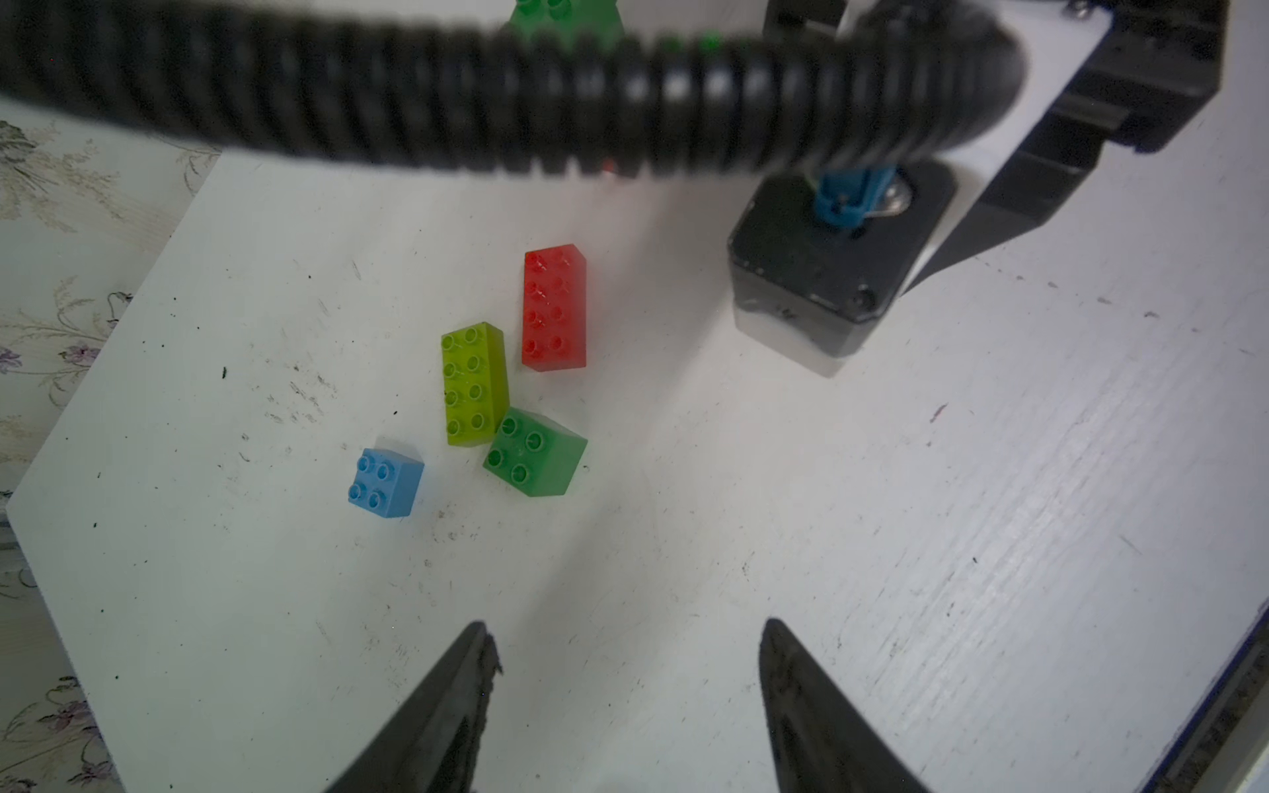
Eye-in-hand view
the lime oblong brick @ (473, 359) physical width ... 0.036 metres
the lime oblong brick @ (473, 359) depth ... 0.257 metres
length (the lime oblong brick @ (473, 359)) ... 0.065 metres
